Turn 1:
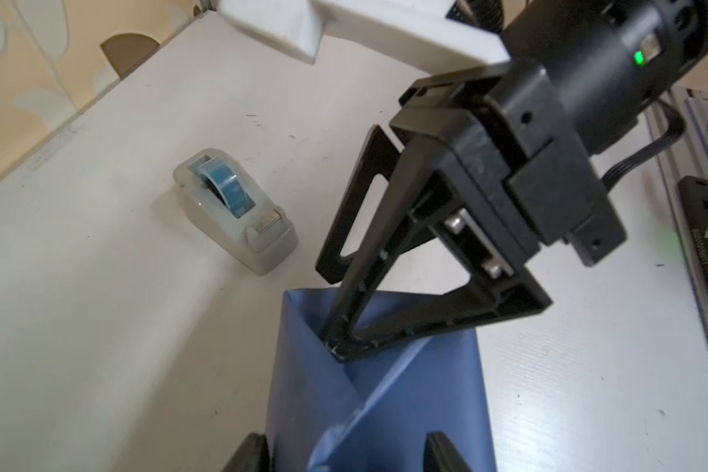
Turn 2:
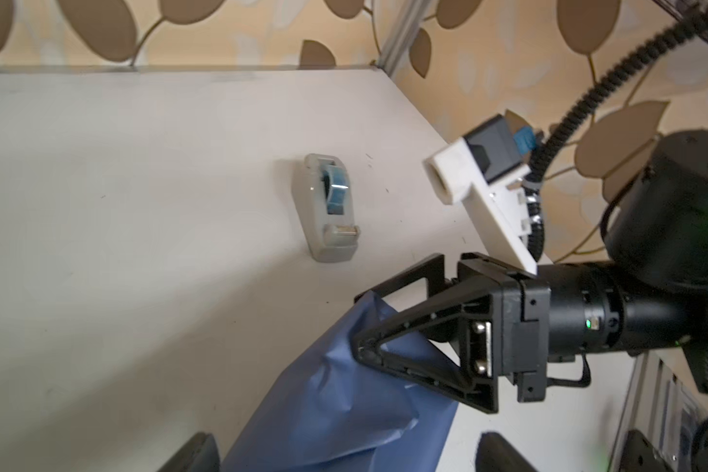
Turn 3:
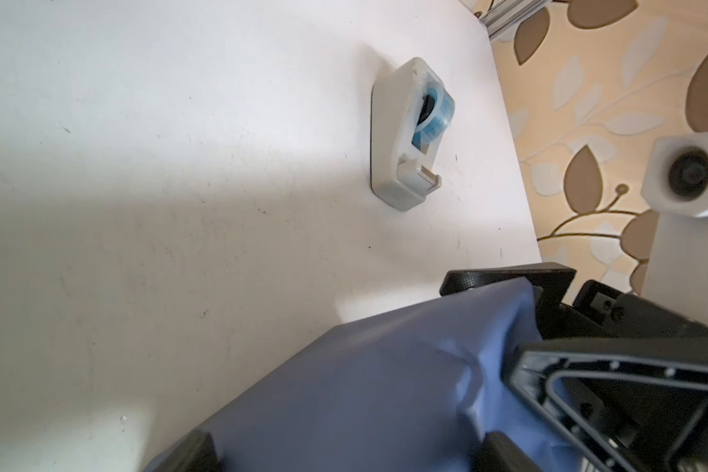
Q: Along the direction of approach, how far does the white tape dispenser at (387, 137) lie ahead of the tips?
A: Around 23.4 cm forward.
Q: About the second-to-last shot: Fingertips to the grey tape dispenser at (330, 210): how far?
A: 29.4 cm in a straight line.
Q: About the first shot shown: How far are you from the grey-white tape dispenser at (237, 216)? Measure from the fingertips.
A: Around 23.2 cm, I'd say.
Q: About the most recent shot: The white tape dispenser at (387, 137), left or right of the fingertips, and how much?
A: Best guess: 3.3 cm right.
